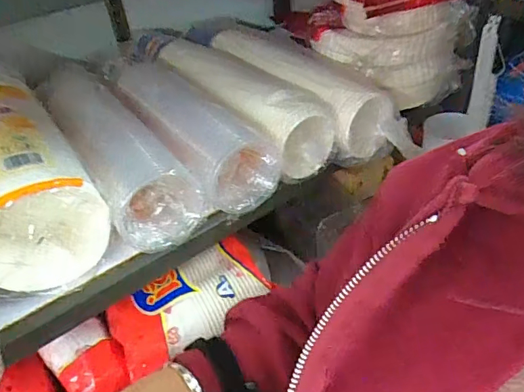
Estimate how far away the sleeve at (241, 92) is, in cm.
65.1
